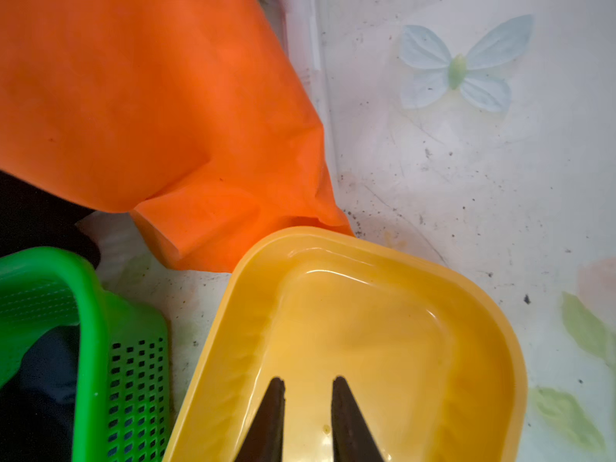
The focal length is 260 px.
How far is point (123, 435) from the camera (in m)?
0.17
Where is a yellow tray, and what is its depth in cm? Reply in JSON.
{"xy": [333, 305], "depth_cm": 20.4}
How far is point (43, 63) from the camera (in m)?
0.08
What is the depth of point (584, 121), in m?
0.19
